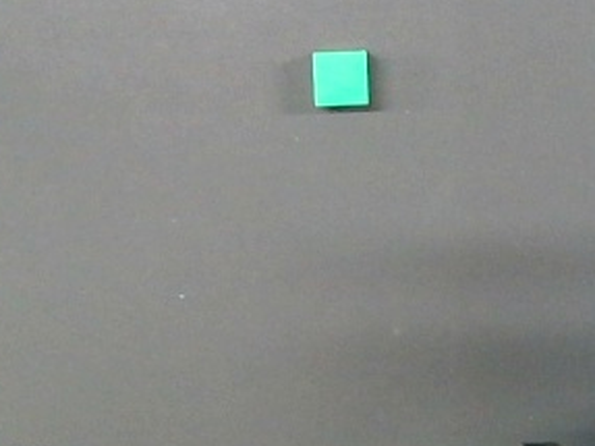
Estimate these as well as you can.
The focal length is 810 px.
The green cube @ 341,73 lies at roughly 531 mm from the camera.
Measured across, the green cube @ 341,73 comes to 37 mm.
